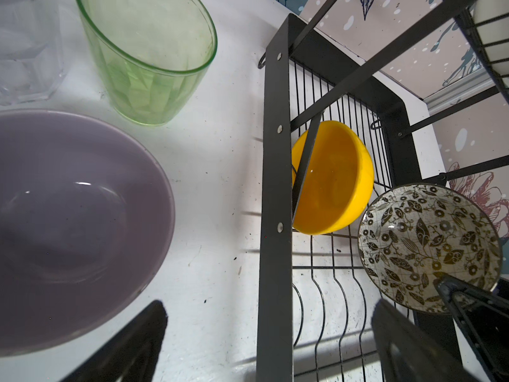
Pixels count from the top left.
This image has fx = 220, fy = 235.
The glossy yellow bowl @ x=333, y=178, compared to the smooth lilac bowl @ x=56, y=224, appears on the right side in the image.
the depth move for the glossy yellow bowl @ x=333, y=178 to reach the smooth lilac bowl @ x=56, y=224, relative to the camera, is closer
